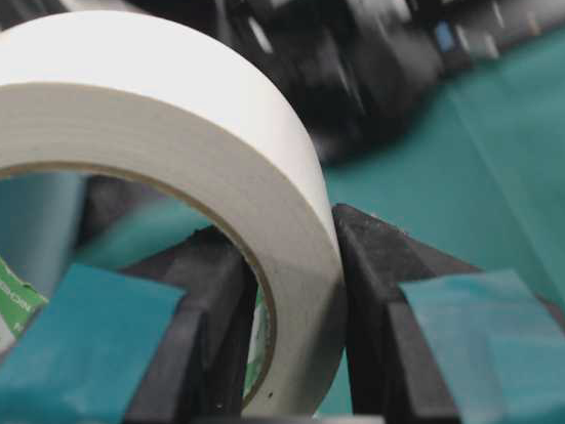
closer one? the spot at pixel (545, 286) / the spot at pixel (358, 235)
the spot at pixel (358, 235)
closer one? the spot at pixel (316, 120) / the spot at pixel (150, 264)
the spot at pixel (150, 264)
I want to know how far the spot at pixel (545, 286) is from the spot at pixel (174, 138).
around 0.418 meters
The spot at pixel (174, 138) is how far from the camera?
around 0.102 meters
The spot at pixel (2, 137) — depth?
around 0.100 meters
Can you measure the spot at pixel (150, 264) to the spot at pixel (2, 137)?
around 0.030 meters
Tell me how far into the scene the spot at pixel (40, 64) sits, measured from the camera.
around 0.102 meters
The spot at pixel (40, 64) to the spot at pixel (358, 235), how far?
around 0.061 meters
